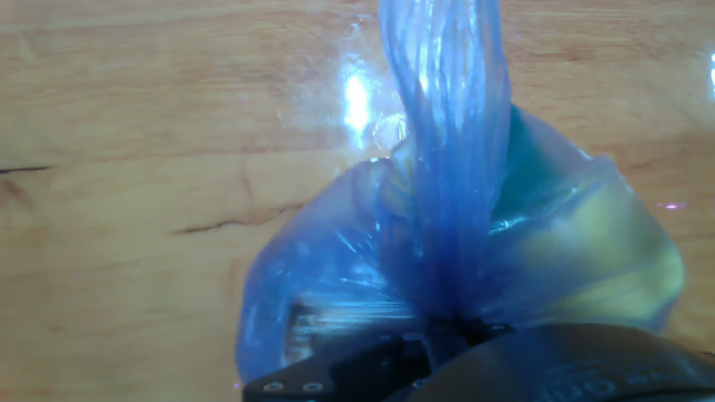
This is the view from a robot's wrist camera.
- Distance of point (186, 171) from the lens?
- 39 centimetres
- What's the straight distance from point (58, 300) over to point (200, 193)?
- 14 centimetres
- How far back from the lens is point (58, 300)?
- 40 centimetres
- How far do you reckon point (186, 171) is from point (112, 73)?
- 9 centimetres
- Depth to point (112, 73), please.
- 38 centimetres
